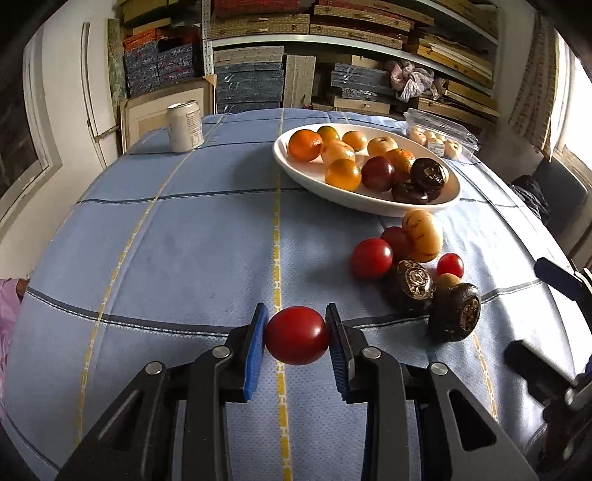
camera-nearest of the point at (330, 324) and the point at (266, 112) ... point at (330, 324)
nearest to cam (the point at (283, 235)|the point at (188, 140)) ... point at (283, 235)
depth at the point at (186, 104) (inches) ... 11.5
